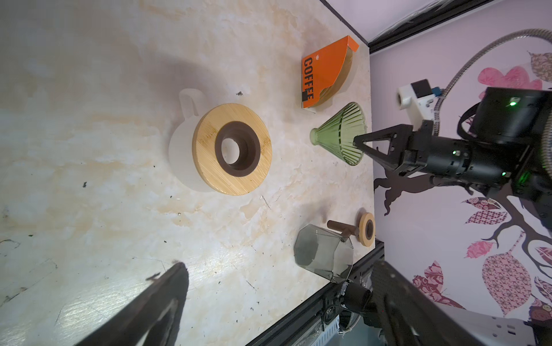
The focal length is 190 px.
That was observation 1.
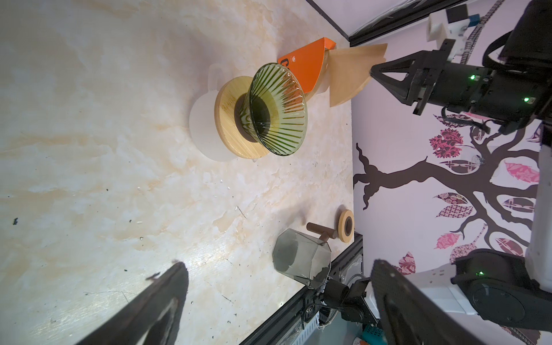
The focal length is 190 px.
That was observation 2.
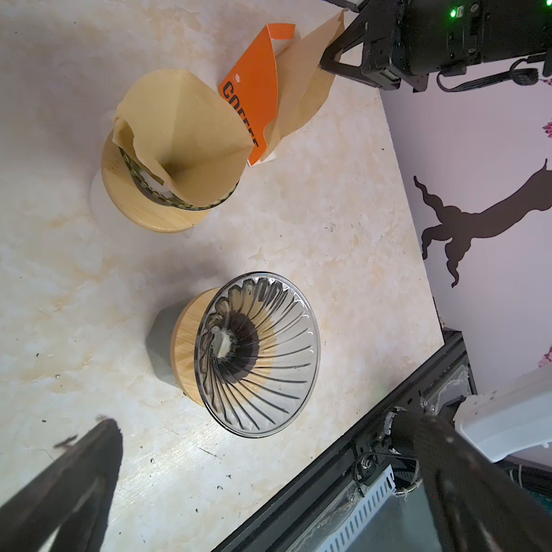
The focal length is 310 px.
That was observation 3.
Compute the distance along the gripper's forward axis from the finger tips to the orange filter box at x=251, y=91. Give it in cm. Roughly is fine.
The orange filter box at x=251, y=91: 39 cm.
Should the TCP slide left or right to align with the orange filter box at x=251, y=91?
Looks like left.
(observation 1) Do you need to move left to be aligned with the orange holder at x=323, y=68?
No
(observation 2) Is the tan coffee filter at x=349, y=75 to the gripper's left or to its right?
Right, that's it.
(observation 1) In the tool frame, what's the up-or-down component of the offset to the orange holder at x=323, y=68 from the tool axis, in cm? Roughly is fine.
Moving 7 cm up aligns it.
